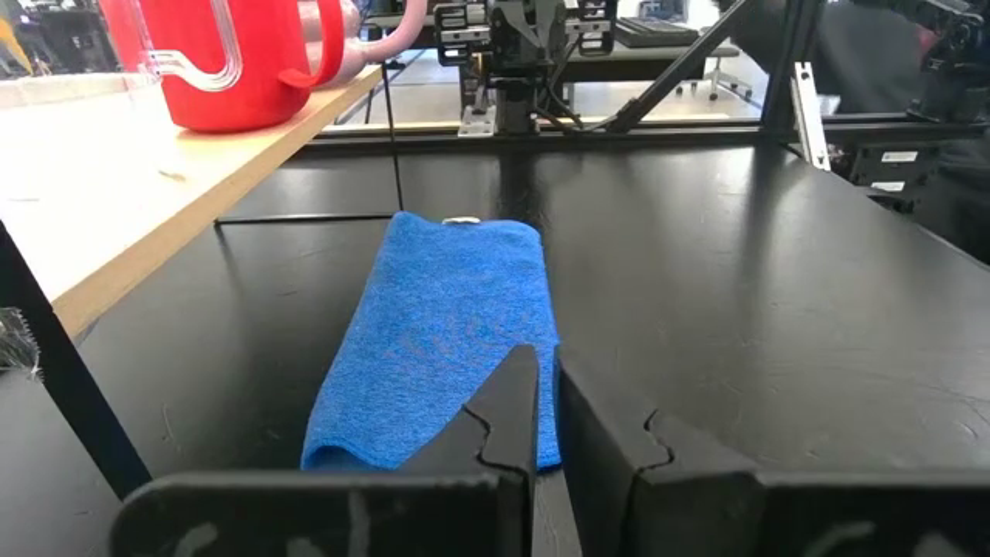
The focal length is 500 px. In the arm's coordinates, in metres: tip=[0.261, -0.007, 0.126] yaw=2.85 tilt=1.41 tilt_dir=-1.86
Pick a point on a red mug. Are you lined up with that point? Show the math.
Red mug: at (221, 75)
Spot straight below the gripper: below the image
Offset right in the image ≈ -0.104 m
Offset up in the image ≈ 0.096 m
Image right, in the arm's axes = (cos(yaw), sin(yaw)) = (cos(2.85), sin(2.85)) = (-0.958, 0.287)
Image up, in the arm's axes = (-sin(yaw), cos(yaw)) = (-0.287, -0.958)
Move = offset right * image right + offset up * image up = -0.104 * (-0.958, 0.287) + 0.096 * (-0.287, -0.958) = (0.072, -0.122) m
Goal = tip + move = (0.261, -0.007) + (0.072, -0.122) = (0.333, -0.129) m
Distance to move = sqrt(0.072^2 + (-0.122)^2) = 0.142 m
Lined up (within 0.02 m)? 0.142 >= 0.02, so no
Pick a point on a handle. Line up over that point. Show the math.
Handle: at (294, 78)
Spot straight below the gripper: below the image
Offset right in the image ≈ -0.113 m
Offset up in the image ≈ 0.184 m
Image right, in the arm's axes = (cos(yaw), sin(yaw)) = (cos(2.85), sin(2.85)) = (-0.958, 0.287)
Image up, in the arm's axes = (-sin(yaw), cos(yaw)) = (-0.287, -0.958)
Move = offset right * image right + offset up * image up = -0.113 * (-0.958, 0.287) + 0.184 * (-0.287, -0.958) = (0.055, -0.209) m
Goal = tip + move = (0.261, -0.007) + (0.055, -0.209) = (0.316, -0.216) m
Distance to move = sqrt(0.055^2 + (-0.209)^2) = 0.216 m
Lined up to begin with (within 0.02 m)? 0.216 >= 0.02, so no
